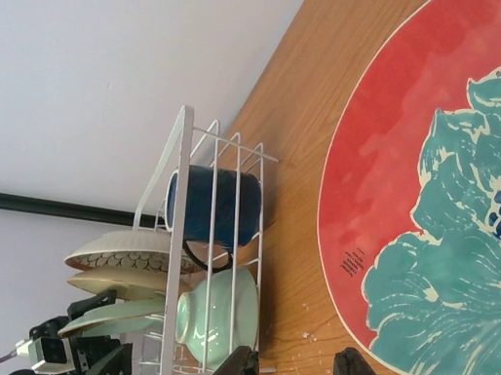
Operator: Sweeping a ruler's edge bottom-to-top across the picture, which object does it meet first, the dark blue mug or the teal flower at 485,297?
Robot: The teal flower
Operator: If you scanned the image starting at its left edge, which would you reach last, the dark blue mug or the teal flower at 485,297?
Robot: The teal flower
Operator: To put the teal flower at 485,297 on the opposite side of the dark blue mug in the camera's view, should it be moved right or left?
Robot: Left
